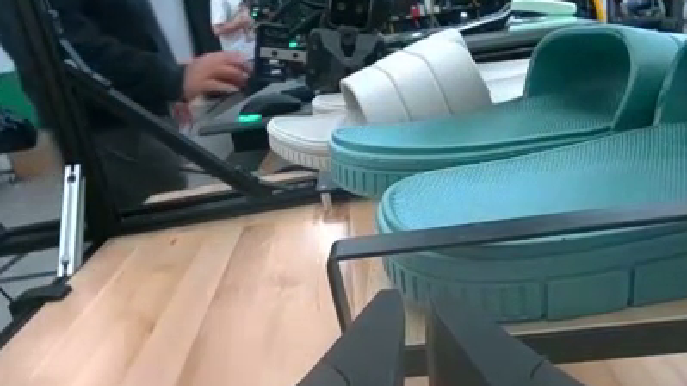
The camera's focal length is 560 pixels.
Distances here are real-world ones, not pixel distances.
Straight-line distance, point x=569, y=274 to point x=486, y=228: 2.6cm.
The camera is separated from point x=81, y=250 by 71.0cm.
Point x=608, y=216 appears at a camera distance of 14.5cm.
